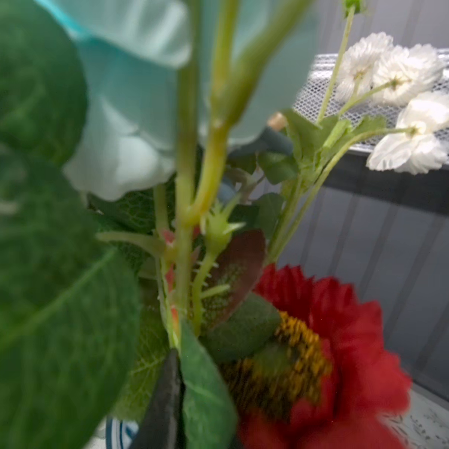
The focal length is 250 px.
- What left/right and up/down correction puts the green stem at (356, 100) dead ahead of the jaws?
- right 173 mm; up 73 mm
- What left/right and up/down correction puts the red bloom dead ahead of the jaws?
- right 71 mm; down 12 mm
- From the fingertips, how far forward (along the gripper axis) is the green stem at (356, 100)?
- about 211 mm
